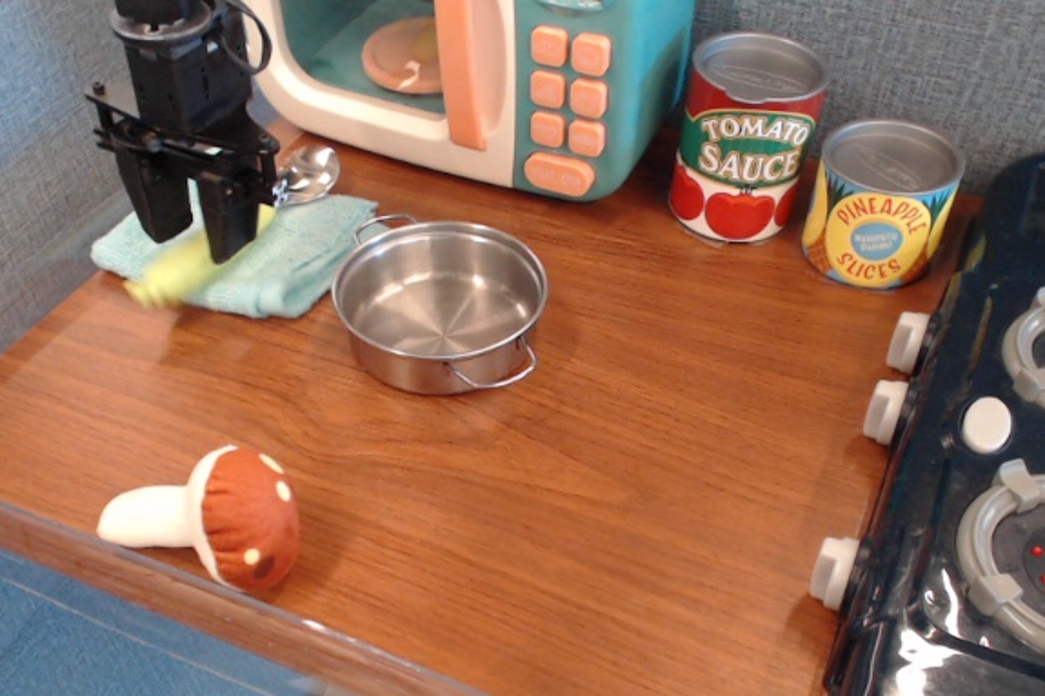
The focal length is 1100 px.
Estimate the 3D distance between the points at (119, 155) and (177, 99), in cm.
5.4
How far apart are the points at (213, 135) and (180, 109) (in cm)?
1.7
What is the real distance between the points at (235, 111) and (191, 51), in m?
0.038
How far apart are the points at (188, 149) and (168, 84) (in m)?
0.044
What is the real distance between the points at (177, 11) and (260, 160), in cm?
6.7
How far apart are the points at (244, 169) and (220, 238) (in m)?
0.036
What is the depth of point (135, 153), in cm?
50.5
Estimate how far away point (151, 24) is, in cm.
45.4
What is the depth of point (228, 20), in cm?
48.0
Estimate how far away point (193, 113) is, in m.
0.481
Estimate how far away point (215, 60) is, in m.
0.481
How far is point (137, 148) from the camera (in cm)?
50.8
